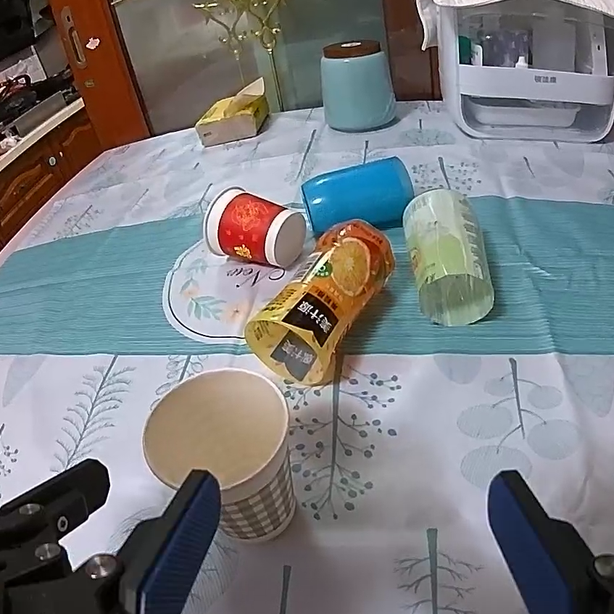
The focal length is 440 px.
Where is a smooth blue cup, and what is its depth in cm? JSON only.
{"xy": [374, 191], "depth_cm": 40.0}
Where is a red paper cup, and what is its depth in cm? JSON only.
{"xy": [245, 226], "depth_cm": 37.8}
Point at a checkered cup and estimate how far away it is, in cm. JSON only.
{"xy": [221, 422], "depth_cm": 21.9}
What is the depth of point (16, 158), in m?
1.174
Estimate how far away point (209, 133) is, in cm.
65.8
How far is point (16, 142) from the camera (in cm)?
117.1
